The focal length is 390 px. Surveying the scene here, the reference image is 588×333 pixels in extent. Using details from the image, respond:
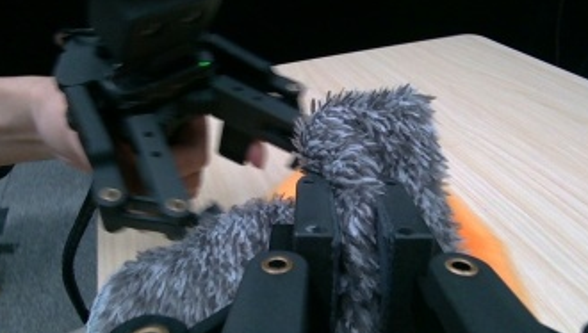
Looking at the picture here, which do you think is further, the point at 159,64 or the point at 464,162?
the point at 464,162

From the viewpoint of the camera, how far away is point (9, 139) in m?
0.25

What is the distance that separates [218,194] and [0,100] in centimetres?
15.8

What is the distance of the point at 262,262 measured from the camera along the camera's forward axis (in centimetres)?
6.9

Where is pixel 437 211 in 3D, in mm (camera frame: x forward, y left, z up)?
(97, -37, -11)

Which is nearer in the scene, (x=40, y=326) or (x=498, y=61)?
(x=498, y=61)

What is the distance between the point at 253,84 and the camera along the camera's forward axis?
0.19 metres

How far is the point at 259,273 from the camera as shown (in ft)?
0.22

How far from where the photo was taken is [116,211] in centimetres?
13.6

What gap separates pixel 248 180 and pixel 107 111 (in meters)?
0.18

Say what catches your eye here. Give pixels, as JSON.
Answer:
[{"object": "grey fuzzy cloth", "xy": [376, 139]}]

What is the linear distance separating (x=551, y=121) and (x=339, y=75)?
10.08 inches

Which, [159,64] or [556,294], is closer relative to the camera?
[159,64]

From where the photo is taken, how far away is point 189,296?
85 millimetres

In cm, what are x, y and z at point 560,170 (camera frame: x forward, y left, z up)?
(34.3, -24.4, -0.3)

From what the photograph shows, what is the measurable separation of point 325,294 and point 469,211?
263mm

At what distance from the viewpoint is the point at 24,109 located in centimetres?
23.8

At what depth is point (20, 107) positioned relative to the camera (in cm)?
23.9
